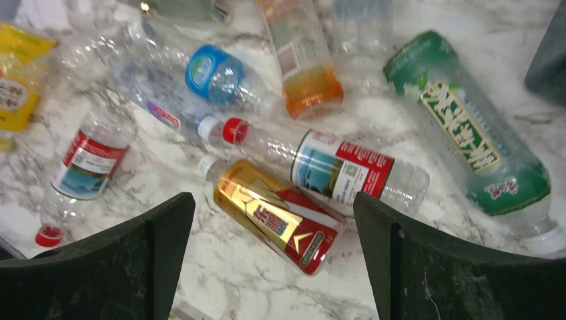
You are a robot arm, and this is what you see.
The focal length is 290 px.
1. How wide is the gold-and-red labelled bottle located at (300,227) where the fingers would close on it?
6.2 cm.
2. Tell me if the red cap located at (234,131) is wider than 5 cm. Yes or no?
No.
3. Which one is less deep in the scene, the red cap located at (234,131) or the gold-and-red labelled bottle located at (300,227)?
The gold-and-red labelled bottle.
